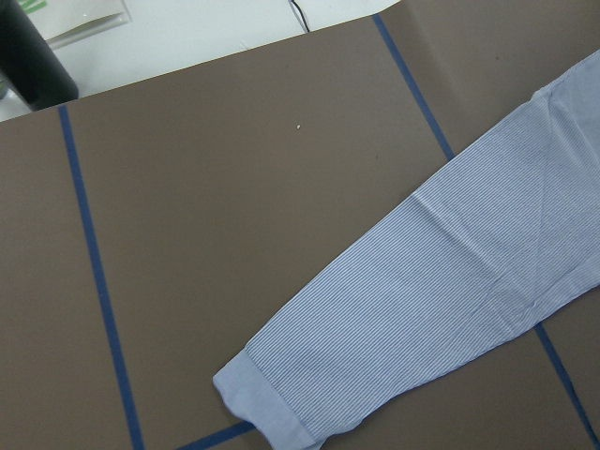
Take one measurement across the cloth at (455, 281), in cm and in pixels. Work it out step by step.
Actual size ~ 17.3 cm
Endpoints: (396, 207), (503, 341)
Size in the image = sqrt((503 - 396)**2 + (341 - 207)**2) = 171 px
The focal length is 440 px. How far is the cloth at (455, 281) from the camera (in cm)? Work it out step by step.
Distance from the camera = focal length * actual size / size in the image = 440 * 17.3 / 171 = 44.5 cm
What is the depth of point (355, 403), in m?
0.407
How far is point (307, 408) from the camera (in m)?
0.402
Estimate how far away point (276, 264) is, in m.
0.456
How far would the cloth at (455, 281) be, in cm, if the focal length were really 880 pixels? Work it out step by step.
Distance from the camera = focal length * actual size / size in the image = 880 * 17.3 / 171 = 89.0 cm
